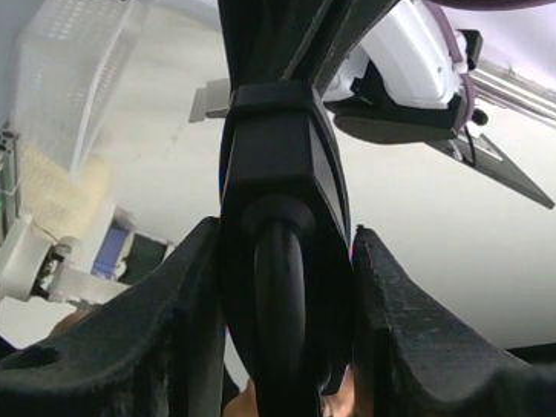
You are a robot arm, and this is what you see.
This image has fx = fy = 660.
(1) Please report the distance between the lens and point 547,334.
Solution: The camera is 264.6 centimeters from point 547,334.
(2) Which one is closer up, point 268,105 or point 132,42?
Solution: The closer one is point 268,105.
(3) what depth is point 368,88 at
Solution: I'd estimate 54.6 centimeters.
